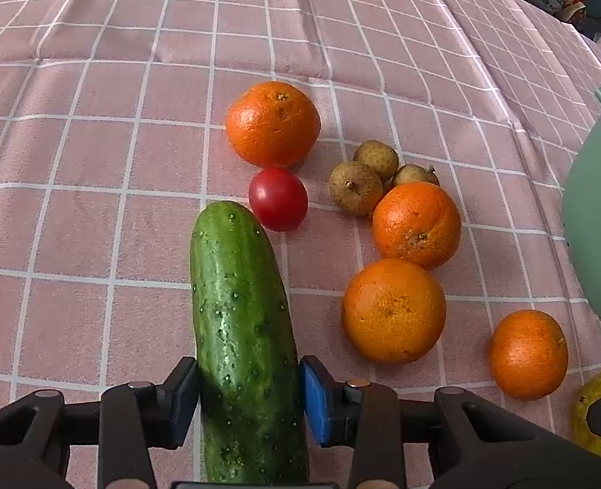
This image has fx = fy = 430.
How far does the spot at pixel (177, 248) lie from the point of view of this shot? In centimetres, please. I'd say 18.7 centimetres.
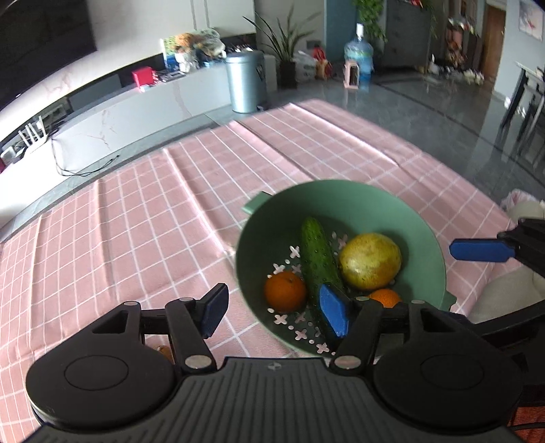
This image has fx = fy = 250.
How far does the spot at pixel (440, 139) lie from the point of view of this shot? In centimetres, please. I'd say 132.5 centimetres.
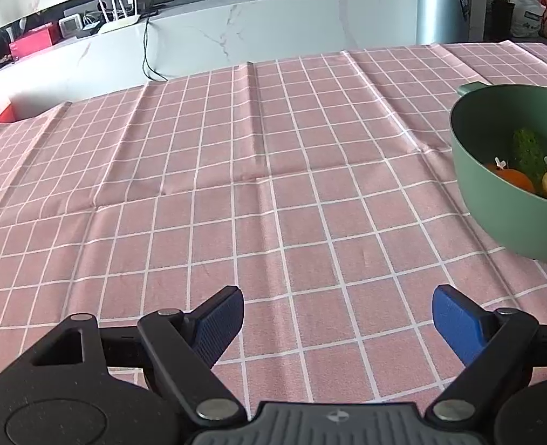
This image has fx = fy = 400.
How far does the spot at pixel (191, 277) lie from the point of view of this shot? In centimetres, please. I'd say 31.7 centimetres.
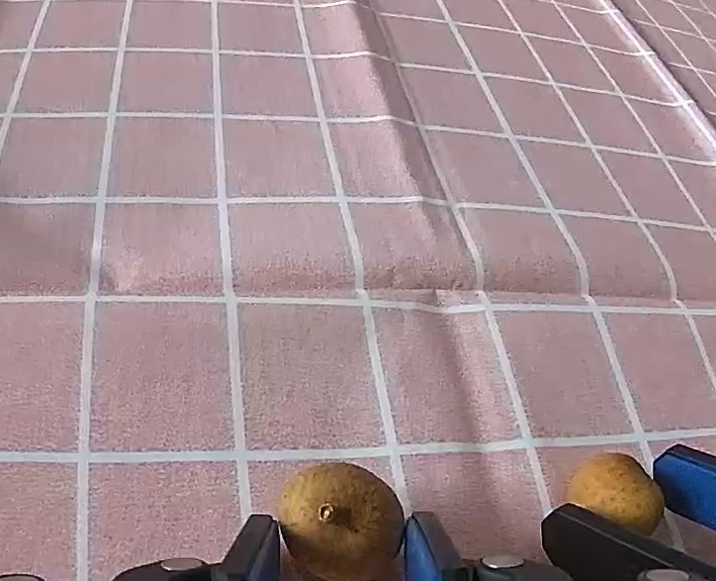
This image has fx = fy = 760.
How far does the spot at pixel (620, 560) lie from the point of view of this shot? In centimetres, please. I'd say 14.8 centimetres.
